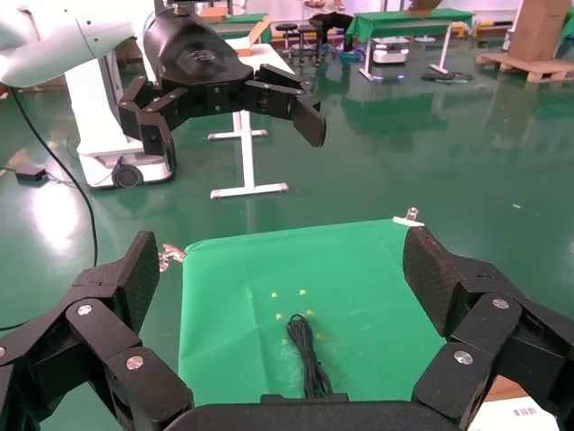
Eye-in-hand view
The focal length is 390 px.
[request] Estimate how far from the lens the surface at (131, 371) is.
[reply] 7.6 centimeters
